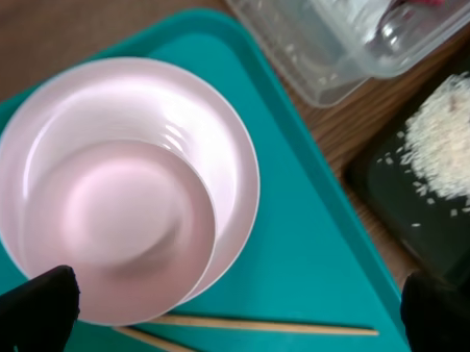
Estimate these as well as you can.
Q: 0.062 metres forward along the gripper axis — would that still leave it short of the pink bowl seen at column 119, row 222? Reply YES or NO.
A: YES
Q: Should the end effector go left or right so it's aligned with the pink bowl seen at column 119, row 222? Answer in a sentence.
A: In this image, the pink bowl seen at column 119, row 222 sits on the gripper's left.
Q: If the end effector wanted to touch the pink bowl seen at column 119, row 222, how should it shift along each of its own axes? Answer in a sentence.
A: Measured from the fingertips in the gripper frame, the pink bowl seen at column 119, row 222 lies 0.093 metres to the left, 0.080 metres down and 0.142 metres forward.
